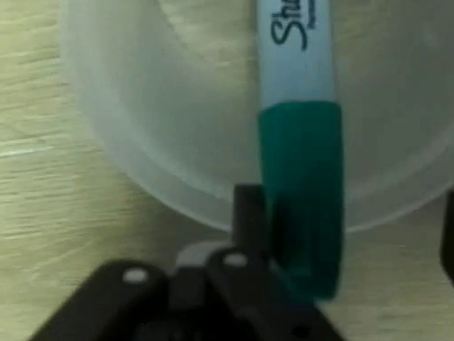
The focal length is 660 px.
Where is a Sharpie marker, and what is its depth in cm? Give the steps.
Pixel: (299, 70)
Edges: (258, 73), (334, 71)
Size in the image = √((334 − 258)² + (73 − 71)²) = 76 px
True size ≈ 2.1 cm
Distance from the camera = focal length × true size / size in the image = 660 × 2.1 / 76 = 18.2 cm
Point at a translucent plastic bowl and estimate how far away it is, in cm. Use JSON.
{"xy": [444, 33], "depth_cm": 19.0}
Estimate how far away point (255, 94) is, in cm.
23.6
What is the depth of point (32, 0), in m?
0.221
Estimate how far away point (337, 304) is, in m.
0.290
